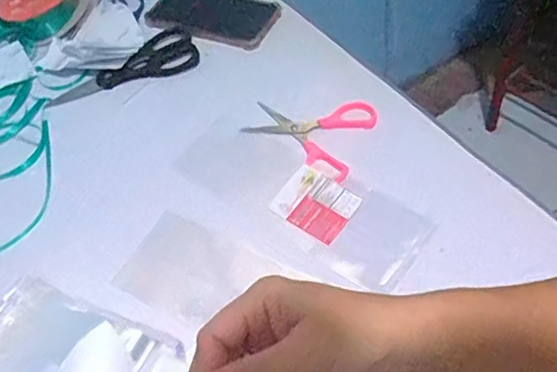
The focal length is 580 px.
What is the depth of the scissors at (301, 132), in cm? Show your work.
Edge pixels: (241, 128), (343, 181)
Actual size parallel to the image plane ≈ 12.0 cm
Size in the image = √((343 - 241)² + (181 - 128)²) = 115 px
Depth = focal length × actual size / size in the image = 580 × 12.0 / 115 = 60.5 cm
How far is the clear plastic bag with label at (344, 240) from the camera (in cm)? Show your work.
Edge pixels: (190, 146), (409, 267)
Actual size parallel to the image plane ≈ 24.5 cm
Size in the image = √((409 - 190)² + (267 - 146)²) = 250 px
Depth = focal length × actual size / size in the image = 580 × 24.5 / 250 = 56.8 cm
